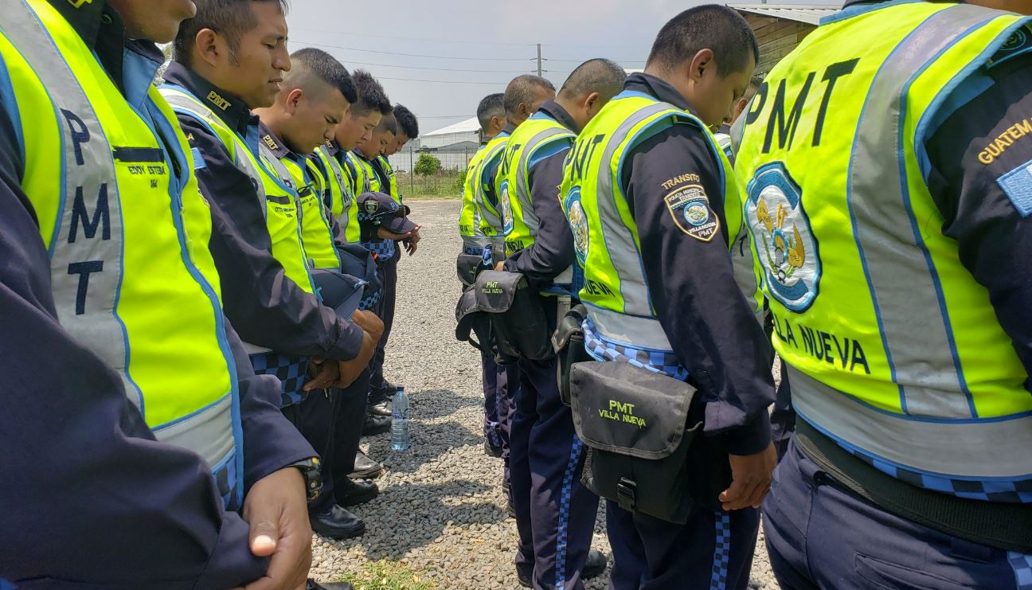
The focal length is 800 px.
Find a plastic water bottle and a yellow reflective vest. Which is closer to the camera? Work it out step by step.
Plastic water bottle: pixel (400, 422), depth ≈ 330.4 cm
Yellow reflective vest: pixel (615, 219), depth ≈ 160.4 cm
Depths: 160.4 < 330.4
Answer: yellow reflective vest
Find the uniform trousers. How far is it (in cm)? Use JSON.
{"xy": [388, 324], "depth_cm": 412.3}
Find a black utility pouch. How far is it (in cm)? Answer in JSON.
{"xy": [635, 437], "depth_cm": 149.9}
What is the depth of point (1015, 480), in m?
1.033
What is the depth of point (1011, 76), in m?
0.988
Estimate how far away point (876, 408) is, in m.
1.126
